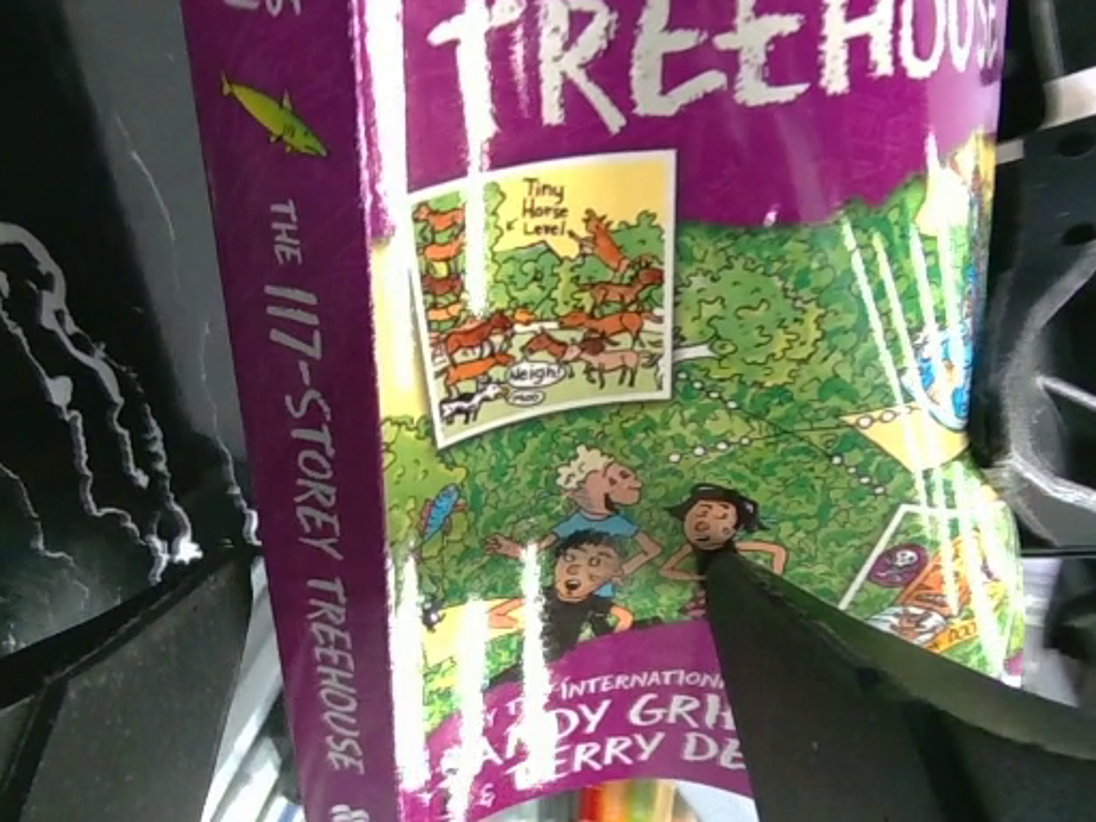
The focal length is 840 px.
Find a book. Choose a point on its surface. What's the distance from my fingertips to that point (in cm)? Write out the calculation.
Where the fingertips would meet: at (483, 578), depth ~ 14.9 cm
Book: at (603, 237), depth ~ 11.8 cm
Forward = object depth - fingertip depth = 11.8 - 14.9 = -3.1 cm
Right of the fingertips ~ 1.7 cm
Down from the fingertips ~ -5.2 cm
Total distance = sqrt(forward**2 + right**2 + down**2) = sqrt((-3.1)**2 + 1.7**2 + (-5.2)**2) = 6.3 cm
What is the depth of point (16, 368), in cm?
18.1
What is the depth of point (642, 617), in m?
0.15
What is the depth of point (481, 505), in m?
0.13
